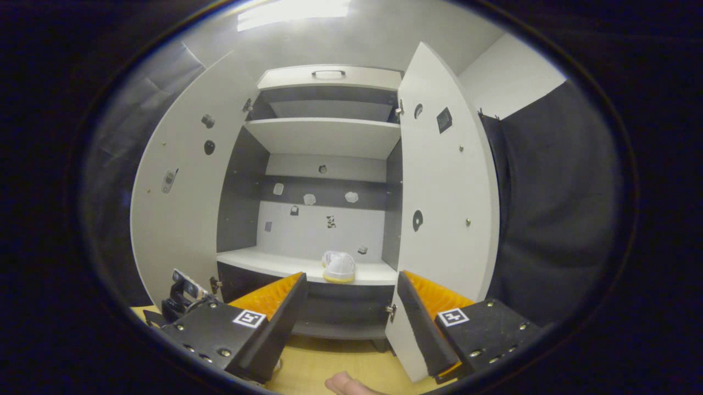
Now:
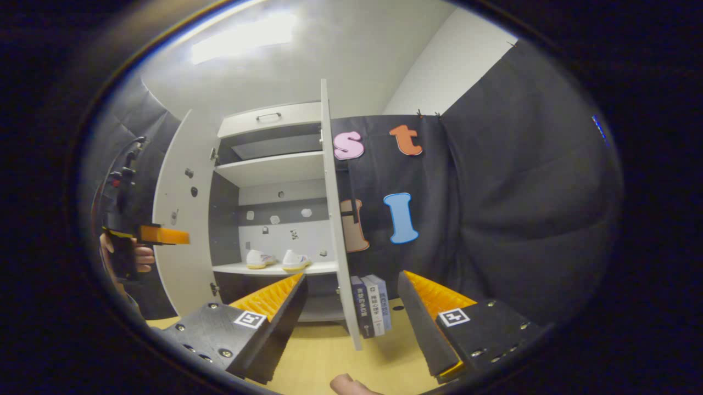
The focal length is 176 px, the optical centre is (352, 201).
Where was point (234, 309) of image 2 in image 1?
on the gripper
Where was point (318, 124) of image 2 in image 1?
[392, 92]
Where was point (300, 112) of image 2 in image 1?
[369, 75]
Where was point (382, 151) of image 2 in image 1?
hidden
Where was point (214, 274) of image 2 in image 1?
[218, 266]
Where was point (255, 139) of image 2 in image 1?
[305, 96]
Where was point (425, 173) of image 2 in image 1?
hidden
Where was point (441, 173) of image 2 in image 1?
[497, 180]
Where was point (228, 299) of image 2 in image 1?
[229, 297]
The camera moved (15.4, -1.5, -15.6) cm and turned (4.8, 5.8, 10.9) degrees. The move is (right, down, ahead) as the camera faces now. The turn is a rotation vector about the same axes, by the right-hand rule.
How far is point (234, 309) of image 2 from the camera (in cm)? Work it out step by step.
Same point in image 1: it moves with the camera, so can't triangulate
Estimated depth ≈ 6.3 cm
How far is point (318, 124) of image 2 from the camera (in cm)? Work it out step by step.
Same point in image 1: (392, 92)
Lens distortion: too large to triangulate
Estimated depth ≈ 67.3 cm
